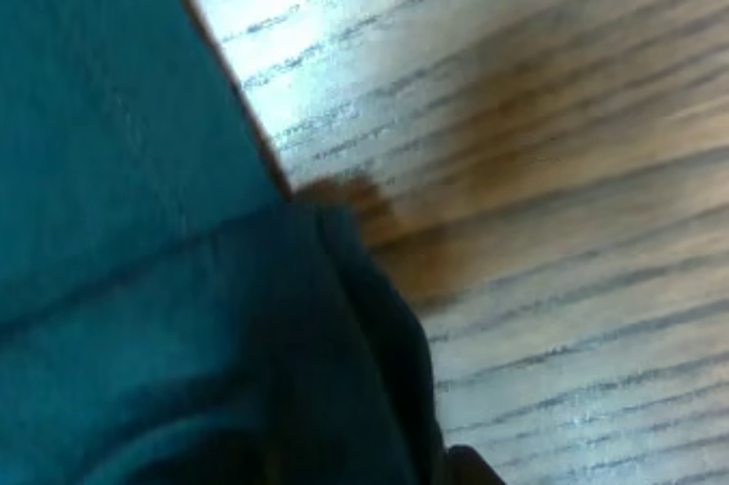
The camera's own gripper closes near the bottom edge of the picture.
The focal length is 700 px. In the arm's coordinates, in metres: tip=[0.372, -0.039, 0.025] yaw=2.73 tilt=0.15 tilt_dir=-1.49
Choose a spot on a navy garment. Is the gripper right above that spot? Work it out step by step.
Navy garment: at (22, 313)
Where the gripper would land: (365, 383)
Gap right in the picture ≈ -0.063 m
Gap up in the picture ≈ 0.007 m
Picture right, in the arm's axes = (cos(yaw), sin(yaw)) = (cos(2.73), sin(2.73)) = (-0.916, 0.400)
Picture up, in the arm's axes = (-sin(yaw), cos(yaw)) = (-0.400, -0.916)
Move = gap right × picture right + gap up × picture up = -0.063 × (-0.916, 0.400) + 0.007 × (-0.400, -0.916) = (0.055, -0.032) m
New position = tip + move = (0.372, -0.039) + (0.055, -0.032) = (0.427, -0.071) m
Length of the move = √(0.055² + (-0.032)²) = 0.064 m
Lined up (within 0.02 m)? 0.064 ≥ 0.02, so no
